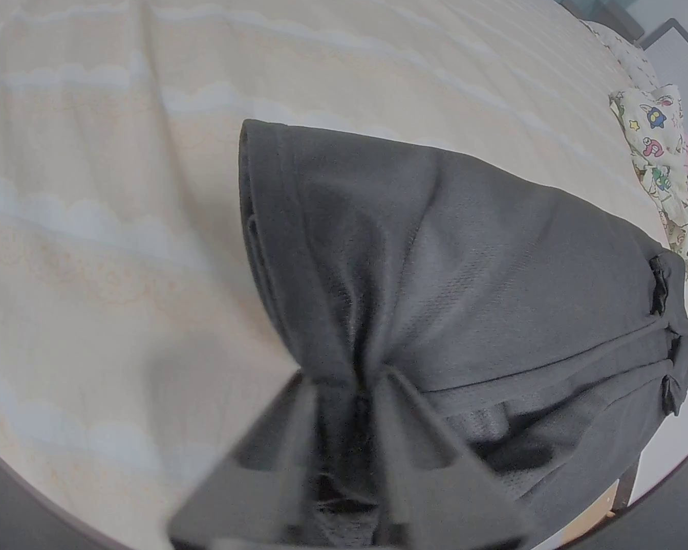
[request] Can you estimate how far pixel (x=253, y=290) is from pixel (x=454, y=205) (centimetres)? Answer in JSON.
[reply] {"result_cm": 8.9}
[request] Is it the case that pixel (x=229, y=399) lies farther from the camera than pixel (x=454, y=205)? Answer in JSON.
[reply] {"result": false}
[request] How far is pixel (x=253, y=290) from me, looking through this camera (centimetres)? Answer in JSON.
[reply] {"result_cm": 9.2}
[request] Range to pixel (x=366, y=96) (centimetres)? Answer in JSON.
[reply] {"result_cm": 12.1}
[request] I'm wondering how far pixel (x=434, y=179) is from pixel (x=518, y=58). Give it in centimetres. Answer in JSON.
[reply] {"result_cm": 25.8}
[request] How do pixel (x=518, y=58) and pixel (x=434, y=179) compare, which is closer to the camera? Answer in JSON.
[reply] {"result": "pixel (x=434, y=179)"}
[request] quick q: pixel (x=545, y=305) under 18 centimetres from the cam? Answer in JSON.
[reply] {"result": true}
